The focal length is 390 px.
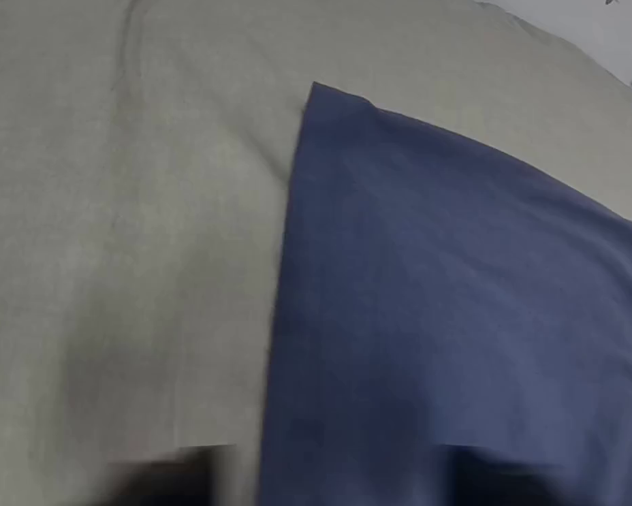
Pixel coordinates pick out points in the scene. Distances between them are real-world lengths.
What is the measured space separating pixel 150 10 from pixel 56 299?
0.271 metres

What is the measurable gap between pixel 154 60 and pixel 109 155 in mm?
98

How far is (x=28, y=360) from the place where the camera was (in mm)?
123

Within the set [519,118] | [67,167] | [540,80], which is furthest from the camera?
[540,80]

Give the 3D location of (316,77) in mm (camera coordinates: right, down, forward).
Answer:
(0, -130, 268)

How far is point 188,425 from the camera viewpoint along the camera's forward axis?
130 millimetres

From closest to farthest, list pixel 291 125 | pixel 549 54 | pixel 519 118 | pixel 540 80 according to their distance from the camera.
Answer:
pixel 291 125
pixel 519 118
pixel 540 80
pixel 549 54

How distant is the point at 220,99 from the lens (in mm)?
227

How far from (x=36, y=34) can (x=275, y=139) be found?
23.6cm

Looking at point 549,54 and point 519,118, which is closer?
point 519,118

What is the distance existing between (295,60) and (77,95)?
159 millimetres

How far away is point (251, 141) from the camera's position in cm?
21.3

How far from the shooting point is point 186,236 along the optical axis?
0.170 m

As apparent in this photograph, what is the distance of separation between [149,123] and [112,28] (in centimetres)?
13.5

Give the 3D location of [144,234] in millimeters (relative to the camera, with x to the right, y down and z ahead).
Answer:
(-78, -9, 165)

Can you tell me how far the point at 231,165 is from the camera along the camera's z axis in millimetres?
199

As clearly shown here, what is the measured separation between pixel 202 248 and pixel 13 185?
0.111m

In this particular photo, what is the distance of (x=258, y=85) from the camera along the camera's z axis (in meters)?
0.244

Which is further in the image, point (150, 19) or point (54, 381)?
point (150, 19)

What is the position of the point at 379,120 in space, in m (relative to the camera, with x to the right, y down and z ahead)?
(0.042, -0.089, 0.250)

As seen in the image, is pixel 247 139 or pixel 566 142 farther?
pixel 566 142

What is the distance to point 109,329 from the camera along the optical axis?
13.9 centimetres

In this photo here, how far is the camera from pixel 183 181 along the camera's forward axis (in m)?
0.186
